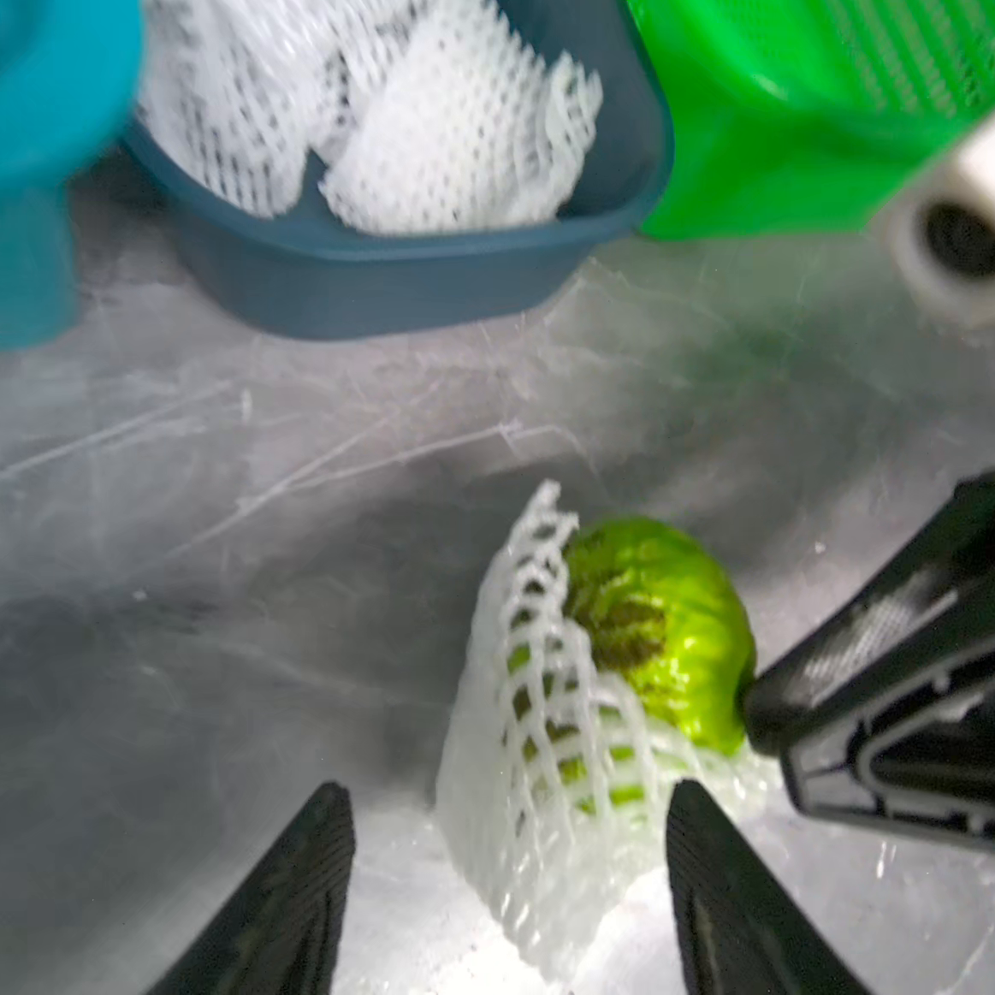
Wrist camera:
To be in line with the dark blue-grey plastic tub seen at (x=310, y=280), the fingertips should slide 2.1 inches to the left.
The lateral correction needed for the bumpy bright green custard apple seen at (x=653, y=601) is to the right.
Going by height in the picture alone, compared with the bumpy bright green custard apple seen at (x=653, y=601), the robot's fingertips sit lower.
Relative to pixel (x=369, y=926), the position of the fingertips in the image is higher.
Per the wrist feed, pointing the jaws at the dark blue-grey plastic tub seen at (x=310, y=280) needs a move up.
